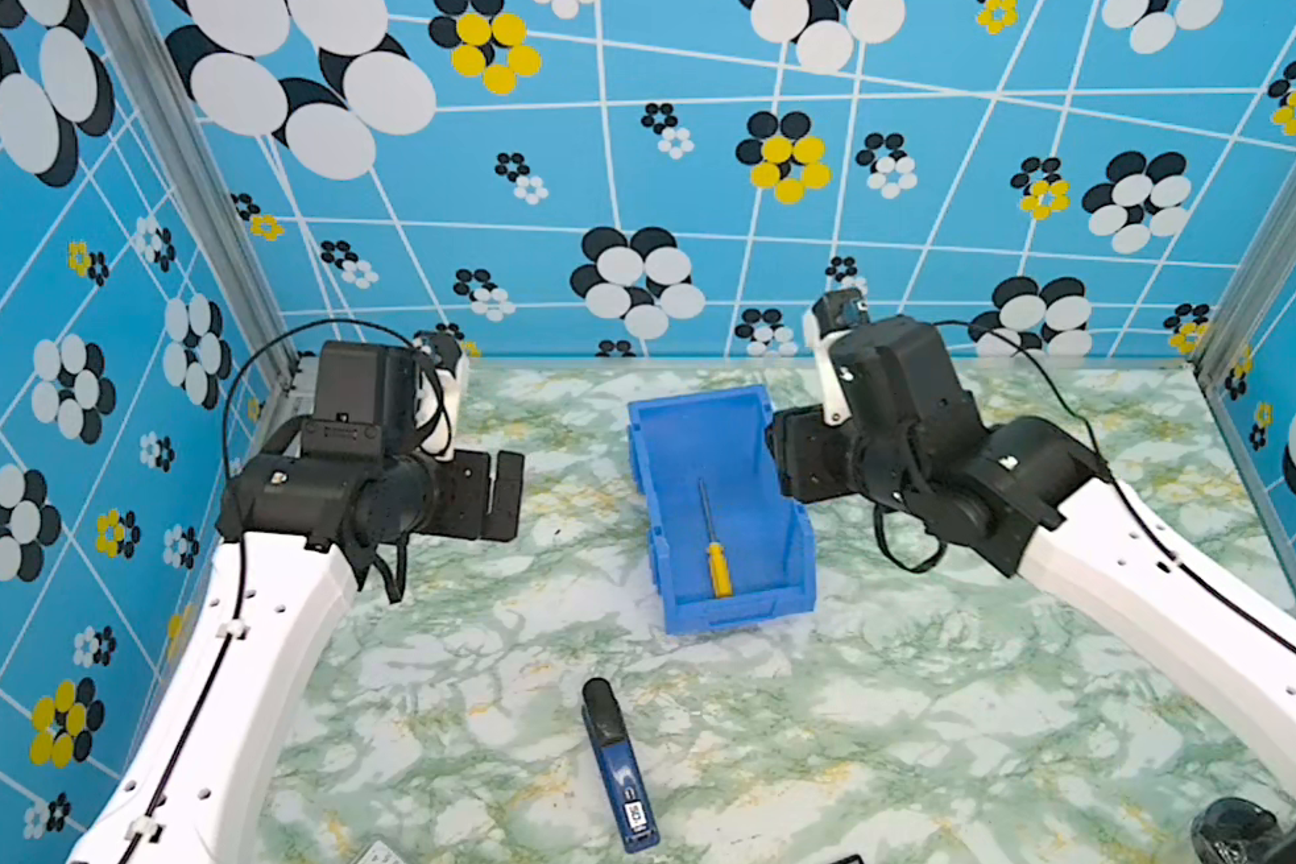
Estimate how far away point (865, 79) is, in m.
0.980
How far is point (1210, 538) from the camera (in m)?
1.054
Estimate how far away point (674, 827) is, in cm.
86.6
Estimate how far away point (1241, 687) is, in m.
0.470
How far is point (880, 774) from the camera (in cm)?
89.3
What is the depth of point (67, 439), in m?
0.862
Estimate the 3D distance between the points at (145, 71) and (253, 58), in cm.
9.9
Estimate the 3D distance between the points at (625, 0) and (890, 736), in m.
0.744
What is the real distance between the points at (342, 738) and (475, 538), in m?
0.351
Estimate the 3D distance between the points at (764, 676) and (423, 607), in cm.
35.9
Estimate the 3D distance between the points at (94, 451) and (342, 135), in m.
0.402
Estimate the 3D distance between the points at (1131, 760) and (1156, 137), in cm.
62.9
